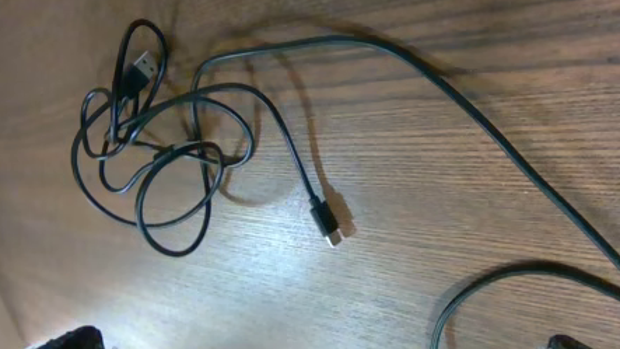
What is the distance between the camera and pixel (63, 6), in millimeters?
341mm
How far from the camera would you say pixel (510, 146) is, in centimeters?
16.8cm
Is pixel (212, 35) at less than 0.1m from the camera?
no
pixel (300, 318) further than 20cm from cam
yes
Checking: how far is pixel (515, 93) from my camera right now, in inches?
6.3in
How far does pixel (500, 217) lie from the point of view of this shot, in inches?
7.1in
